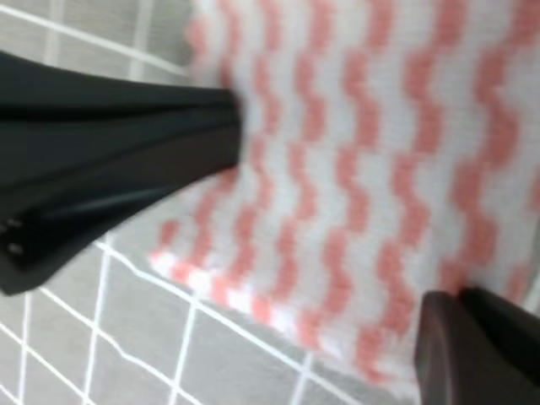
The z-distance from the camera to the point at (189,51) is 7 inches.
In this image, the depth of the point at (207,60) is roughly 6 inches.
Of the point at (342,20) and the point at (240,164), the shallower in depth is the point at (342,20).
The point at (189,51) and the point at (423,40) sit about 3 inches from each other.
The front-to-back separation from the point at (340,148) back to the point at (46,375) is 4 inches.
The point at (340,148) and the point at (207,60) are 2 inches apart.
